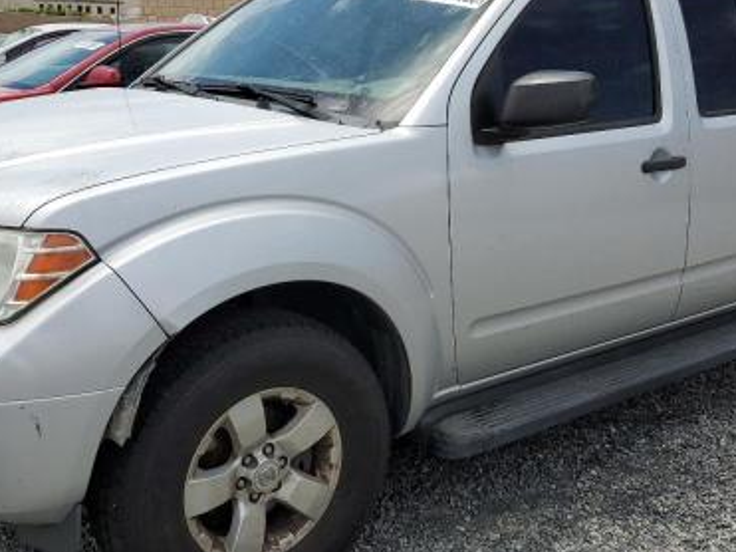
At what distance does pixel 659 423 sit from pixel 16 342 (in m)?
2.84

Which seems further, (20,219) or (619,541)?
(619,541)

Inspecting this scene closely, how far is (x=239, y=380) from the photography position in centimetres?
253

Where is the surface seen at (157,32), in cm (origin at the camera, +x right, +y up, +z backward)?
(-158, 183, -766)

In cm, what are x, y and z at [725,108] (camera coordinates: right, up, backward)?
(138, 65, -389)

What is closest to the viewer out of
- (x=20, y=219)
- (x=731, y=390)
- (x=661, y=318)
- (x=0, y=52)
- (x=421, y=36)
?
(x=20, y=219)

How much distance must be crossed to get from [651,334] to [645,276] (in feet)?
1.04

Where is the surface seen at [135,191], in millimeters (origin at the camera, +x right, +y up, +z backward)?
(-549, 200, -2420)

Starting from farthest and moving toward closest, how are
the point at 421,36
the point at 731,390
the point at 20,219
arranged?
the point at 731,390, the point at 421,36, the point at 20,219

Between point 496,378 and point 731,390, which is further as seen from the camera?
point 731,390

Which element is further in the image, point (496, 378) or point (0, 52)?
point (0, 52)

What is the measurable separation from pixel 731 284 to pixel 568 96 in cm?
156

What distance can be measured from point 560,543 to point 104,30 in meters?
6.45

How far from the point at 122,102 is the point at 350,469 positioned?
145cm

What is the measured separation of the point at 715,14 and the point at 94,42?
5.12m

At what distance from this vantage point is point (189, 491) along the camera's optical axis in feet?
8.29

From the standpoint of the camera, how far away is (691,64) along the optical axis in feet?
12.3

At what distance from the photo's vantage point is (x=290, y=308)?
2.84 m

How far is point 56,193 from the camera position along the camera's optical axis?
7.79 ft

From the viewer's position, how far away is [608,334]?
3609mm

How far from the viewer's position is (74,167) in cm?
252

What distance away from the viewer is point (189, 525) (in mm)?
2548

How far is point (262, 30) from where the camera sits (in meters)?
3.70
